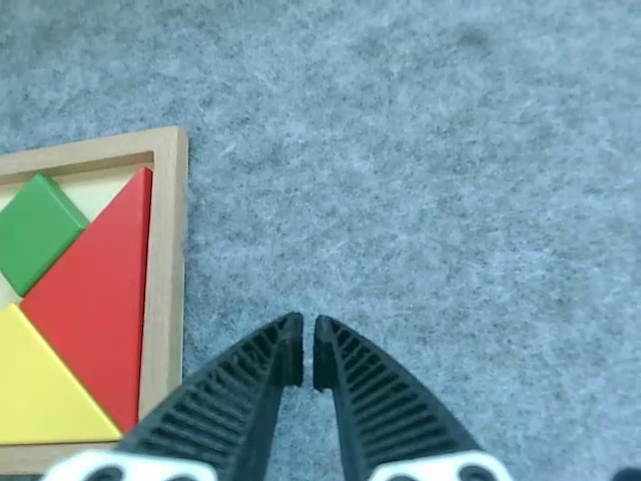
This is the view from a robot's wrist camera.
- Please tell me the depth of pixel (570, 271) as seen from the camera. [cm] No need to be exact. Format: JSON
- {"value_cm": 14}
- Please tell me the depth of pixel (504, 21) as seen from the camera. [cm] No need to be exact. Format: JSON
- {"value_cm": 17}
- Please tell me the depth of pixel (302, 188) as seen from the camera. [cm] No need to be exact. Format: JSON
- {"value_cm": 17}
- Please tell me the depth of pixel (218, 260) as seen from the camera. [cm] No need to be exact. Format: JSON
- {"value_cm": 17}
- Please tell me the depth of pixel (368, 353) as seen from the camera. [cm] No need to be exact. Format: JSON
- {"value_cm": 11}
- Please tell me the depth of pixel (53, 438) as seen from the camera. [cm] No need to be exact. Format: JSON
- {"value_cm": 15}
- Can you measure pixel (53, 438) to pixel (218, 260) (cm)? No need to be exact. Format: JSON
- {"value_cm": 8}
